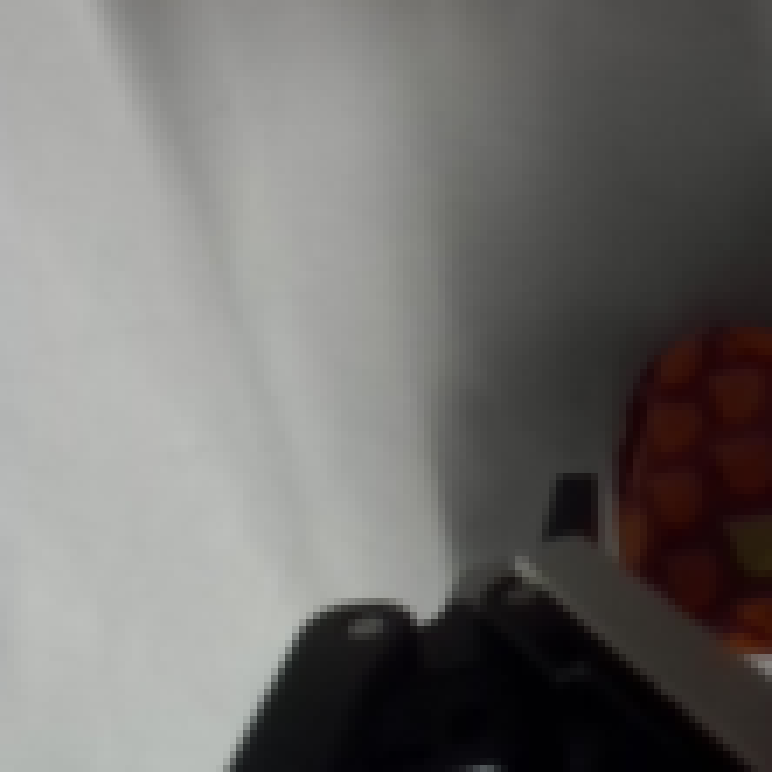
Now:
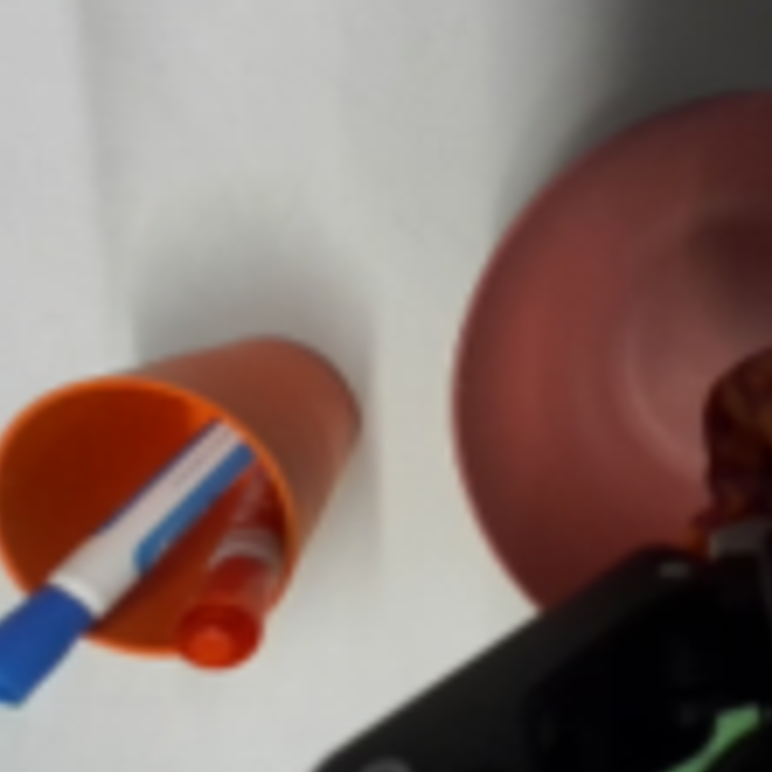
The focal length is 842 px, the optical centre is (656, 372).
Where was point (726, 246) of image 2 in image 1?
out of view
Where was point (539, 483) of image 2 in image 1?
out of view
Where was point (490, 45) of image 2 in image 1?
out of view
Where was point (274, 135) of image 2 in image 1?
out of view
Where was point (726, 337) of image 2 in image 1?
out of view
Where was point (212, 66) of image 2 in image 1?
out of view
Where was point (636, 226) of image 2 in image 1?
out of view
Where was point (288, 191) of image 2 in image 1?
out of view
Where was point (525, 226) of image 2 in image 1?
out of view
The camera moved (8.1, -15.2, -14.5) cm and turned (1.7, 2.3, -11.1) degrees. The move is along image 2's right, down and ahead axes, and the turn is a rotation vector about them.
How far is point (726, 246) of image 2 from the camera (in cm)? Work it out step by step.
In image 1: out of view, so can't triangulate
Depth ≈ 27.6 cm
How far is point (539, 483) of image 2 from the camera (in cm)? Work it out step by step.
In image 1: out of view, so can't triangulate
Depth ≈ 25.9 cm
